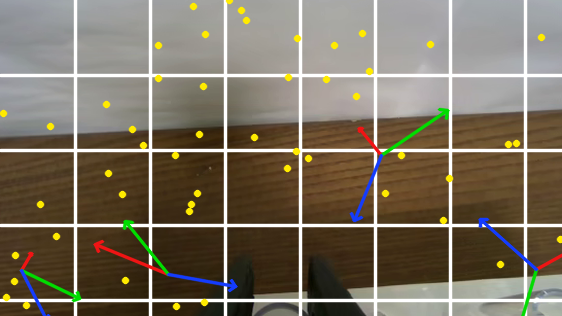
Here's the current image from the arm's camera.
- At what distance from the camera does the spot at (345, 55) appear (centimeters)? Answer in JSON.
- {"estimate_cm": 21.4}
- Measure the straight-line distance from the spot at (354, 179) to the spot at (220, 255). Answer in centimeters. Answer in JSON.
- {"estimate_cm": 10.8}
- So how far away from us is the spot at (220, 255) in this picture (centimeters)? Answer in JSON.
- {"estimate_cm": 21.2}
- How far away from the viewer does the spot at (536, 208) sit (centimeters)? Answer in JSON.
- {"estimate_cm": 24.0}
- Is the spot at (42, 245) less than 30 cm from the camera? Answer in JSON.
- {"estimate": true}
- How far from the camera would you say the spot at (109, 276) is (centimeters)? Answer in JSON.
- {"estimate_cm": 20.3}
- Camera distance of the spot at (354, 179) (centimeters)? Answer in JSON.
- {"estimate_cm": 24.4}
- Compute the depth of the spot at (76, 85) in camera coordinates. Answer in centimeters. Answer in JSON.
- {"estimate_cm": 22.0}
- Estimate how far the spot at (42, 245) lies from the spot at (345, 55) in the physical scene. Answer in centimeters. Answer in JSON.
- {"estimate_cm": 23.0}
